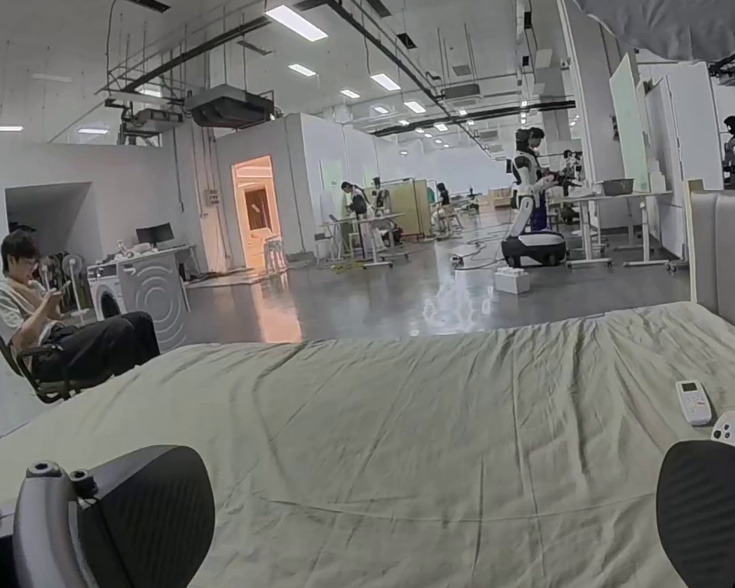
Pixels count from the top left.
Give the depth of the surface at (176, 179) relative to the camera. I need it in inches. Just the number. 303.8
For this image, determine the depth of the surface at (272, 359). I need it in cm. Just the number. 127.6
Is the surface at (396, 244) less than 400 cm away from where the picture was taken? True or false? false
